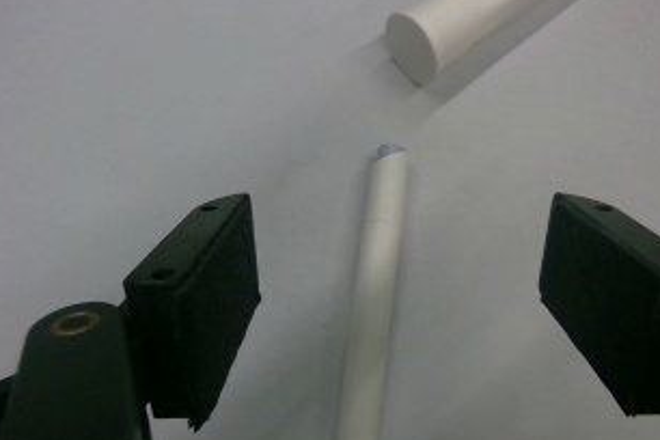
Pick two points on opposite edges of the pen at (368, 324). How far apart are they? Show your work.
True size ≈ 1.3 cm
Edges: (351, 322), (391, 327)
Size in the image = √((391 - 351)² + (327 - 322)²) = 40 px
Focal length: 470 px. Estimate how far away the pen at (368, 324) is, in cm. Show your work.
Depth = focal length × true size / size in the image = 470 × 1.3 / 40 = 15.3 cm
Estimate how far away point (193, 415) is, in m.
0.079
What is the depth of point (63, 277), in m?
0.155
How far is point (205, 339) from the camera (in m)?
0.080
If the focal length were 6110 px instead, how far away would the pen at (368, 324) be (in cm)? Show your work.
Depth = focal length × true size / size in the image = 6110 × 1.3 / 40 = 198.6 cm
